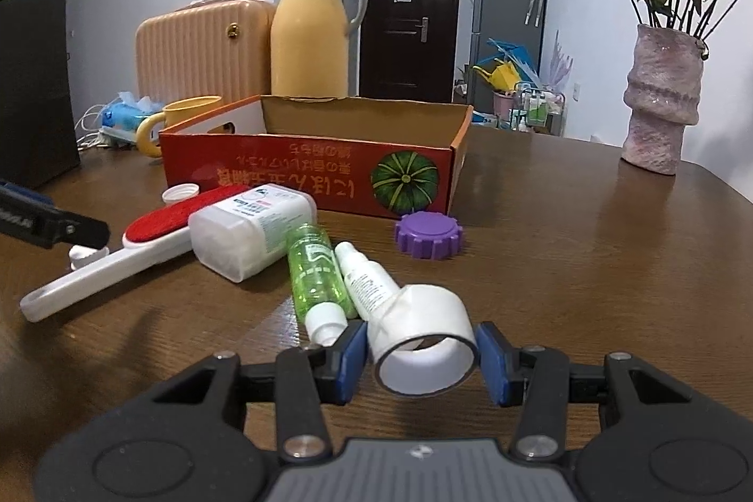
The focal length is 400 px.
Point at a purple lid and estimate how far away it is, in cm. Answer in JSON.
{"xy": [428, 235], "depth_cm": 30.1}
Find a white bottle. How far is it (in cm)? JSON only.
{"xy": [369, 279], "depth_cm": 22.7}
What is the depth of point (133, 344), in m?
0.191
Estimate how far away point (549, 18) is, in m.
2.475
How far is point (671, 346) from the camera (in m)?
0.223
